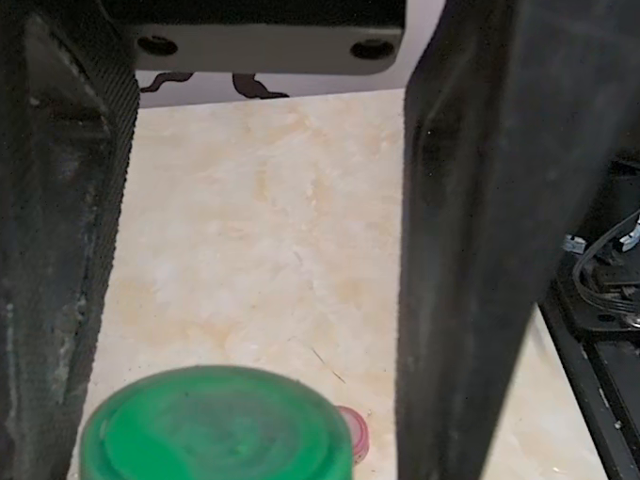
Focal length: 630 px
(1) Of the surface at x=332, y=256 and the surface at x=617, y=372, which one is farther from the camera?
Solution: the surface at x=332, y=256
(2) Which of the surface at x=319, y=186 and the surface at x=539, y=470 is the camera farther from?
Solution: the surface at x=319, y=186
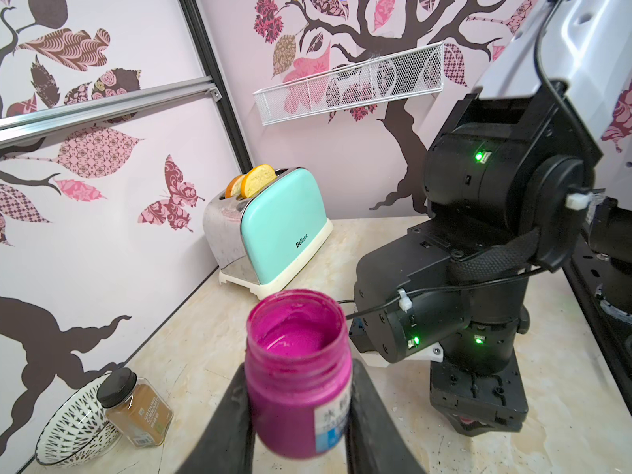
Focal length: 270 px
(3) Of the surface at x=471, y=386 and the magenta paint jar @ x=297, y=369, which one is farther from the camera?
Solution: the surface at x=471, y=386
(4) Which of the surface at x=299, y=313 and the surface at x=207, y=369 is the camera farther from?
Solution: the surface at x=207, y=369
